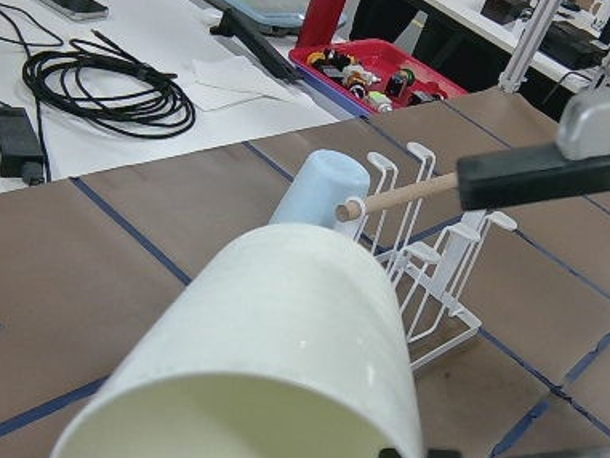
Who's farther from the camera here, the spot at <34, 34> or the cup located at <244, 450>?
Answer: spot at <34, 34>
Which sits closer to the camera, the spot at <159, 361> or the spot at <164, 239>, in this frame?
Answer: spot at <159, 361>
Check: the spot at <205, 346> nearer than 3.1 inches to camera?
Answer: No.
